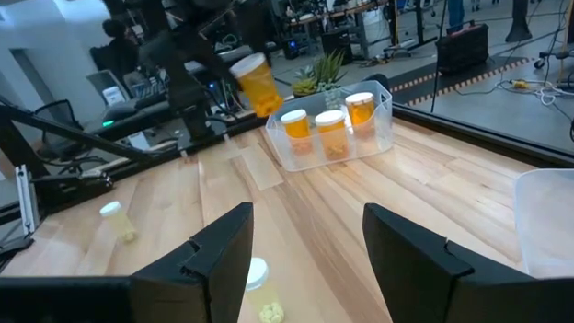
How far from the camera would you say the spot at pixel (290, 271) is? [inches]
12.2 inches.

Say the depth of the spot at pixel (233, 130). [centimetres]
74.1 centimetres.

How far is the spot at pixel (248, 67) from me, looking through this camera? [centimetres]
34.7 centimetres.

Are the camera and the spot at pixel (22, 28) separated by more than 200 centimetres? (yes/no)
Yes.

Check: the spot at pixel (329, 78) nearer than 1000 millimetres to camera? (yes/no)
Yes.

